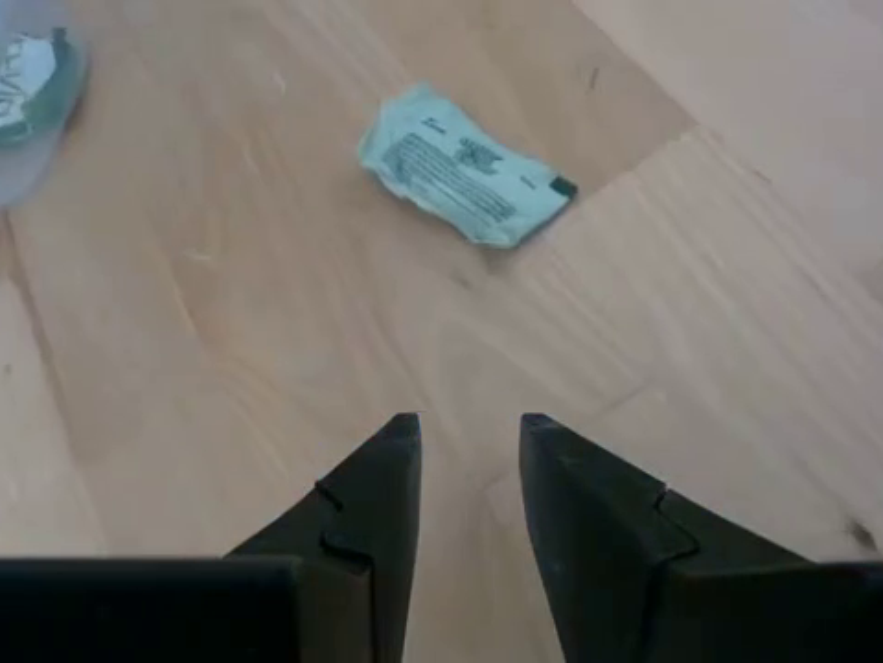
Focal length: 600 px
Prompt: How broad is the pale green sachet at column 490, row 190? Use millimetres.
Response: 25

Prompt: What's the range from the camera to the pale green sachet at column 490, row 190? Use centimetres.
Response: 14.9

